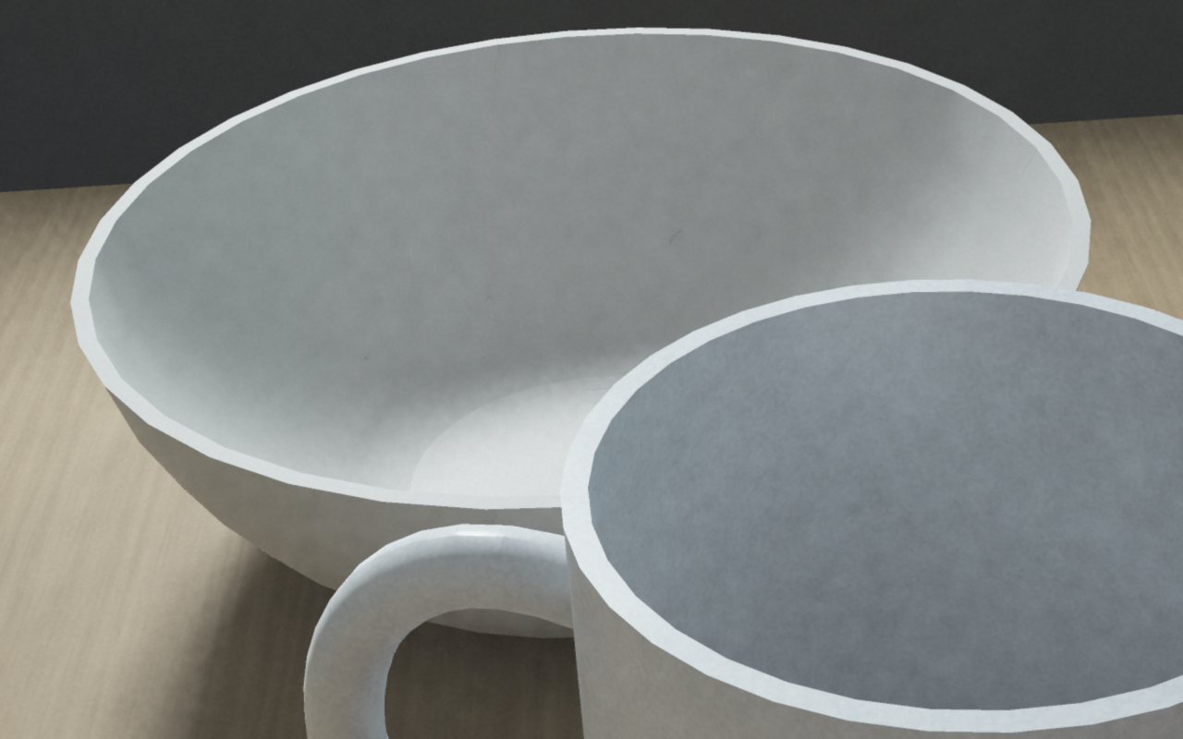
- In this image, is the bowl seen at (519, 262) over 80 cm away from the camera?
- Nope.
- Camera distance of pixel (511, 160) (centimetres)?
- From the viewpoint of this photo, pixel (511, 160) is 44.4 cm away.
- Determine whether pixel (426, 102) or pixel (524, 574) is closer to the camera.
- Between pixel (426, 102) and pixel (524, 574), the lens is nearest to pixel (524, 574).
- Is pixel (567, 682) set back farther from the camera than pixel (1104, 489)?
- Yep.
